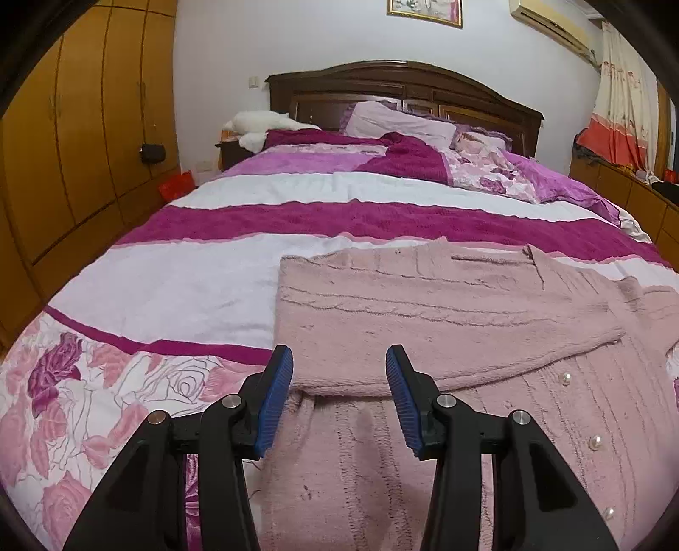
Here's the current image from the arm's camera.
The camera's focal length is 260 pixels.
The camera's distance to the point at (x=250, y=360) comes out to 0.2 m.
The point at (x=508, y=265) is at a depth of 0.3 m.
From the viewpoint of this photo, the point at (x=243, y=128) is 1.4 m away.
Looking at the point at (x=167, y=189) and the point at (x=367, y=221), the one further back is the point at (x=167, y=189).
